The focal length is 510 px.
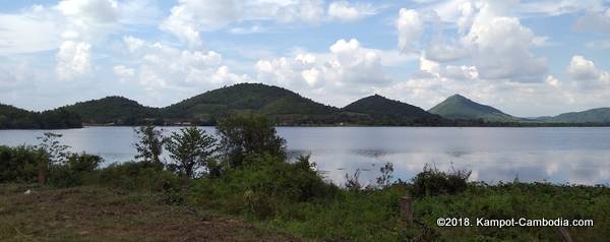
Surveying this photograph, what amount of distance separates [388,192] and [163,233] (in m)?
7.15

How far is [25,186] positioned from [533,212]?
16.2m

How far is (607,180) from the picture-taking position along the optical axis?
109 feet

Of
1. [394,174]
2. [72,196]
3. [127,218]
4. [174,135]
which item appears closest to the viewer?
[127,218]

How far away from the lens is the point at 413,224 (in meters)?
11.1

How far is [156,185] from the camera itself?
55.7 feet

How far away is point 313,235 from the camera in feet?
35.2

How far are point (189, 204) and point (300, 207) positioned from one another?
323 cm

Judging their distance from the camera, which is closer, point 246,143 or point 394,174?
point 246,143

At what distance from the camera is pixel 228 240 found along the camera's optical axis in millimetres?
9711

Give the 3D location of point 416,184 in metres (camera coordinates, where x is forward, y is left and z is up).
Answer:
(16.05, -3.48, -1.98)

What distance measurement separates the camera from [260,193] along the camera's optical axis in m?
14.4

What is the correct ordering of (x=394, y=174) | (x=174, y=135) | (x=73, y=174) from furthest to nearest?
(x=394, y=174) → (x=174, y=135) → (x=73, y=174)

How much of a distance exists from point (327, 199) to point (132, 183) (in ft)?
23.7

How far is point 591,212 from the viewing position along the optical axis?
11.9 m

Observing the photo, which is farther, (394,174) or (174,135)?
(394,174)

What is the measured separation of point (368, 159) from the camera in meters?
51.4

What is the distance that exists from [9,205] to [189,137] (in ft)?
31.3

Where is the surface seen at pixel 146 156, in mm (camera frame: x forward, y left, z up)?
(23906, 7355, -1632)

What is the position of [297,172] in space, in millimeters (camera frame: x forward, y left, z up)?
(15953, 237, -1594)

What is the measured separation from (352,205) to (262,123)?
14292 millimetres

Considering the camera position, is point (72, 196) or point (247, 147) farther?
point (247, 147)

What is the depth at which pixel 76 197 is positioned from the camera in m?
14.9
